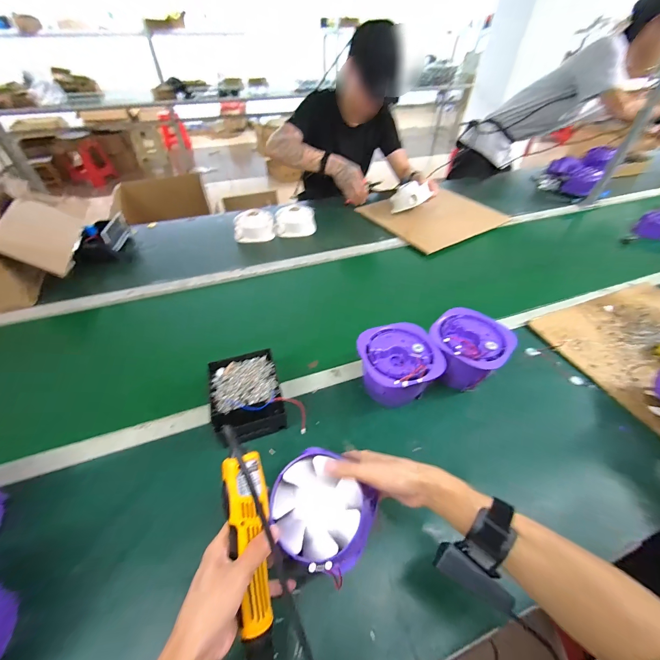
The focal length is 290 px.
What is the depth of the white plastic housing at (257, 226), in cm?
100.2
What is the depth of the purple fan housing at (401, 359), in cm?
56.7
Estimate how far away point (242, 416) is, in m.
0.504
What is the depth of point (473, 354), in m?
0.541
